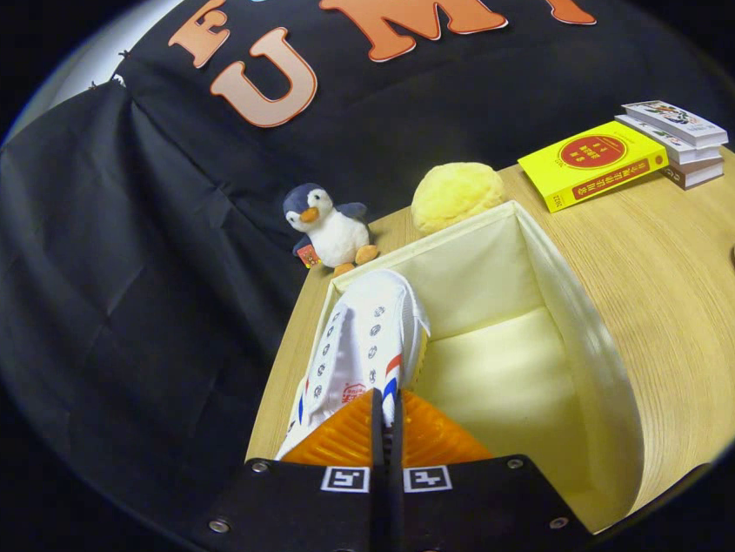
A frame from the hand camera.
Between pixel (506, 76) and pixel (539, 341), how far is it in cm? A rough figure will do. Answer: 65 centimetres
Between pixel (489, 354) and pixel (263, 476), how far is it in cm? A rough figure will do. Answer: 28 centimetres
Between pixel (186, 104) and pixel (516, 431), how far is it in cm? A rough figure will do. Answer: 120 centimetres
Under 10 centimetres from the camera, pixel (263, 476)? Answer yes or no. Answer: yes
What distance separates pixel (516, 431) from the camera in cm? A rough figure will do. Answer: 20 centimetres
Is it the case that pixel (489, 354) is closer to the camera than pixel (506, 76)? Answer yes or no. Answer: yes
